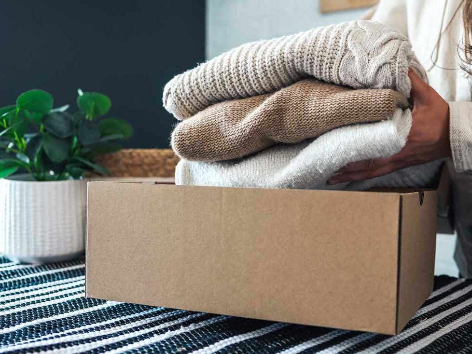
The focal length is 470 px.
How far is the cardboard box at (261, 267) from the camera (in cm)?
42.5
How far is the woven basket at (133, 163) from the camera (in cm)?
95.2
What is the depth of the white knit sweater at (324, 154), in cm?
48.5
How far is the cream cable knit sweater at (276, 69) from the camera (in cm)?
47.1
